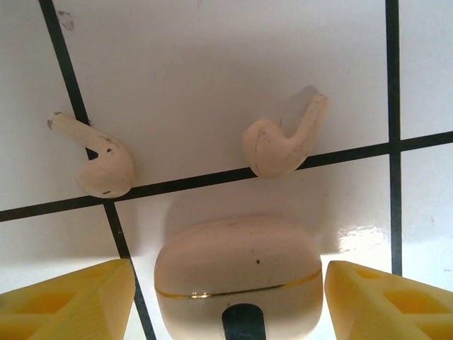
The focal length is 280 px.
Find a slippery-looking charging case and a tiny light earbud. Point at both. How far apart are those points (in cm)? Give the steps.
Slippery-looking charging case: pixel (224, 270), depth: about 8.0 cm
Tiny light earbud: pixel (274, 155), depth: about 8.3 cm
Offset across the image: about 3.6 cm
Depth offset = 8.3 - 8.0 = 0.3 cm
Straight-line distance = sqrt(offset across the image^2 + depth offset^2) = sqrt(3.6^2 + 0.3^2) = 3.6 cm
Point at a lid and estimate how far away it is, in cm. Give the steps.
Pixel: (249, 253)
Edge pixels: (156, 264), (315, 246)
Size in the image = sqrt((315 - 156)^2 + (264 - 246)^2) = 160 px
True size: about 5.0 cm
Depth = focal length * true size / size in the image = 280 * 5.0 / 160 = 8.8 cm
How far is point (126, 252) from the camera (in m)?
0.103
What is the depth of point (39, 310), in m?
0.068
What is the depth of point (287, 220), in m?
0.100
